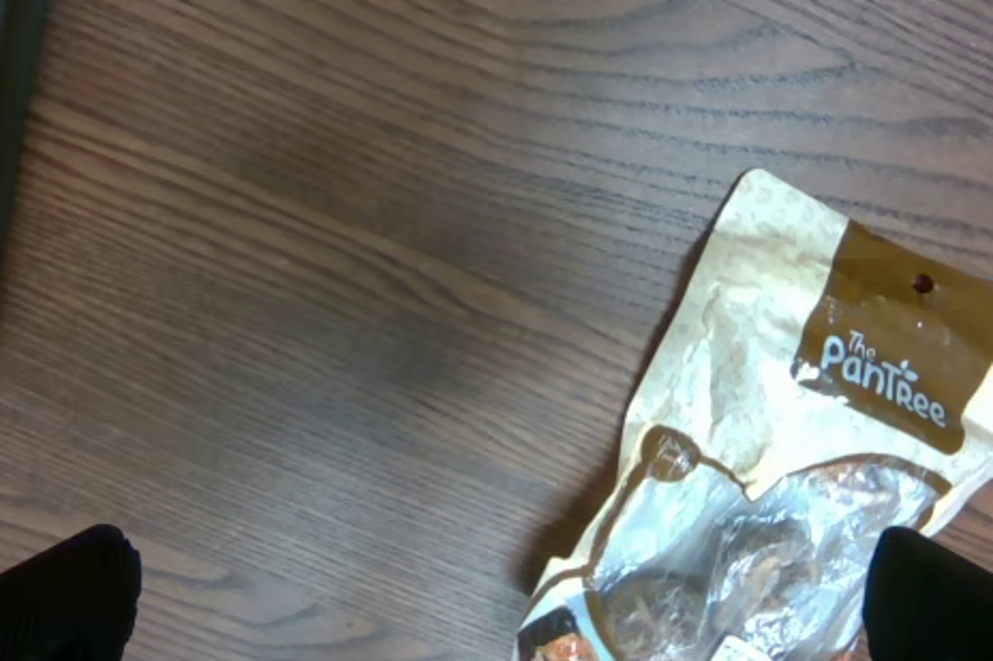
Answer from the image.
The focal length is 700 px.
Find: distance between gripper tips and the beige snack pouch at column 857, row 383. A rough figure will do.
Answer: approx. 20cm
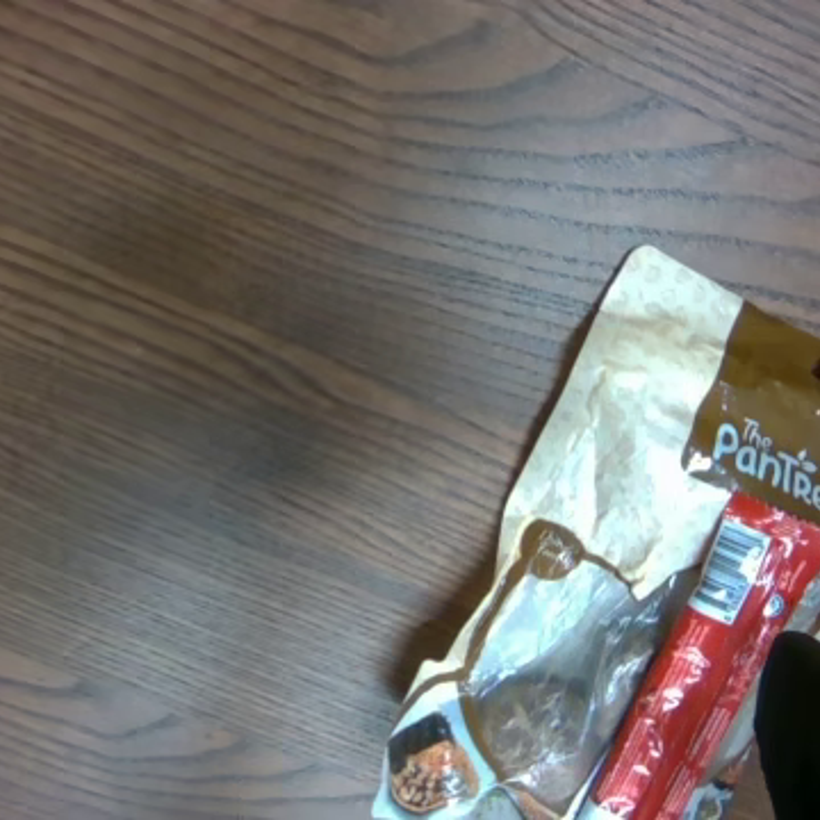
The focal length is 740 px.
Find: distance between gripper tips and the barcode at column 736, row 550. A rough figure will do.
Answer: approx. 20cm
